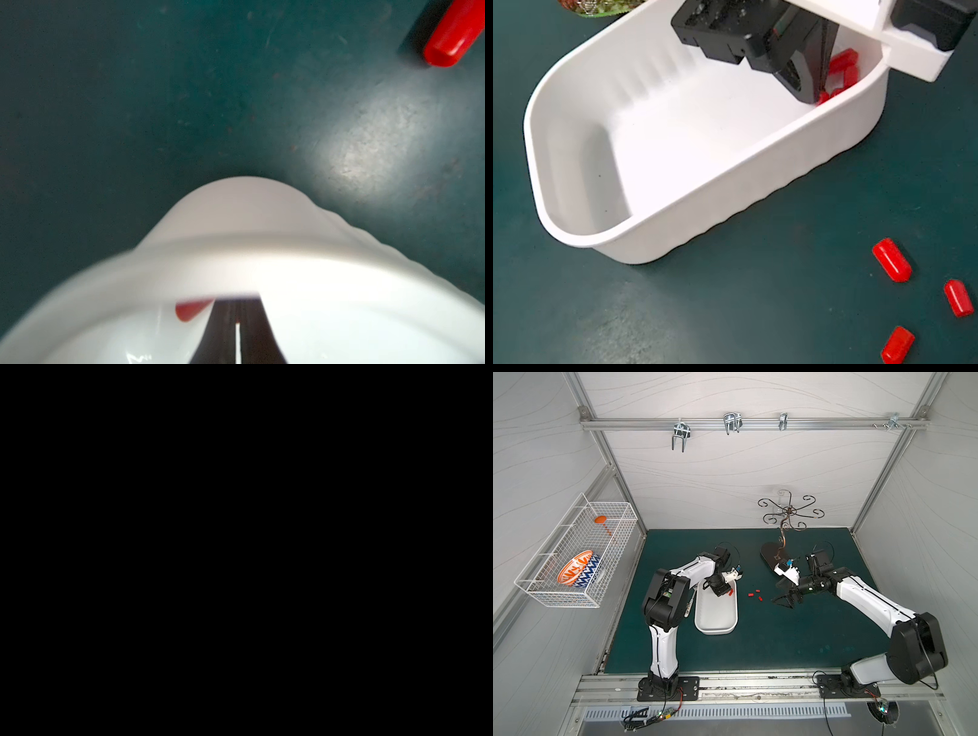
the point at (517, 360) to the white storage box seen at (707, 216) straight line - 0.176 m.
depth at the white storage box seen at (707, 216) - 0.295 m.
larger camera distance the point at (494, 323) or the point at (663, 204) - The point at (494, 323).
depth of the point at (871, 138) - 0.321 m.
